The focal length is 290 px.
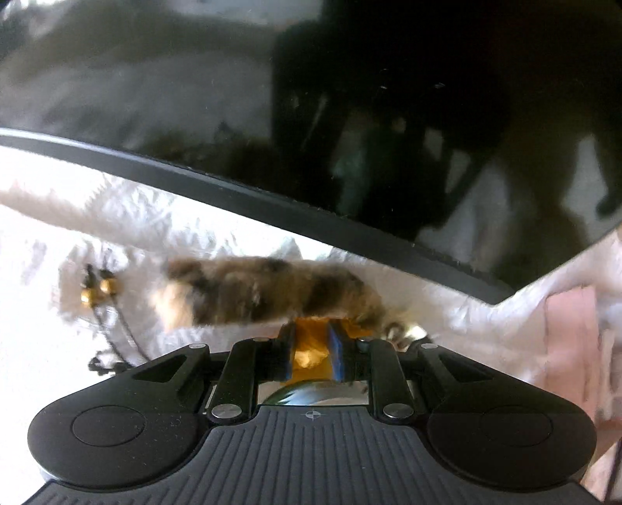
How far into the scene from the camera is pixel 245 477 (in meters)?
0.04

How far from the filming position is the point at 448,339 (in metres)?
0.21

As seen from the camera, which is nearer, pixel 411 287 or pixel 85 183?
pixel 85 183

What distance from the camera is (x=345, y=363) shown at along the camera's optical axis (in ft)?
0.32

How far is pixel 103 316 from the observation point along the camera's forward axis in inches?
5.07

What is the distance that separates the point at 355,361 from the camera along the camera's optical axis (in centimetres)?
9.7

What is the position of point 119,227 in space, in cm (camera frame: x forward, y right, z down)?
(14.3, -11.6, -1.7)

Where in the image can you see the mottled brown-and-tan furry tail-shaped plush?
[268, 291]

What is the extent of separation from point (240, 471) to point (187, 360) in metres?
0.05

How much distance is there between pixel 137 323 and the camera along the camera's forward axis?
0.14 meters

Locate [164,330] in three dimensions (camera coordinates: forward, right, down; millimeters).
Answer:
(139, -82, 40)

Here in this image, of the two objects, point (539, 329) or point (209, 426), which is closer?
point (209, 426)

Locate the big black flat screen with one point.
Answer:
(194, 97)

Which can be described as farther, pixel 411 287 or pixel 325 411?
pixel 411 287

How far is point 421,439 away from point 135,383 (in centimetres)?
7.3

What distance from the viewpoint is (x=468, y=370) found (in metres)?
0.07

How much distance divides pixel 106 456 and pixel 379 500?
0.05 meters

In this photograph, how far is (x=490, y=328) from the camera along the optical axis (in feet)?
0.69

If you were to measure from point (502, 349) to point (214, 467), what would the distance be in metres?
0.26
